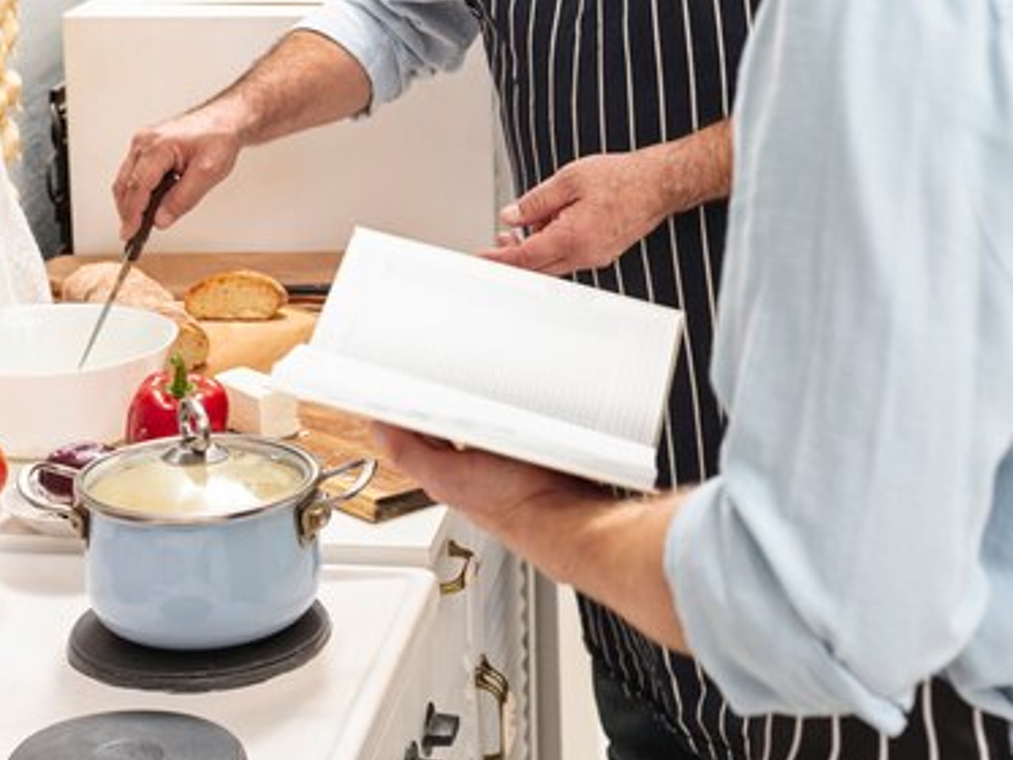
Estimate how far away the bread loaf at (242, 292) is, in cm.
239.3
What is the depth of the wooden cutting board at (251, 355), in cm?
231.6
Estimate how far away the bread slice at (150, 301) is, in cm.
243.0
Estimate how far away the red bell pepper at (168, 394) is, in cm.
195.2
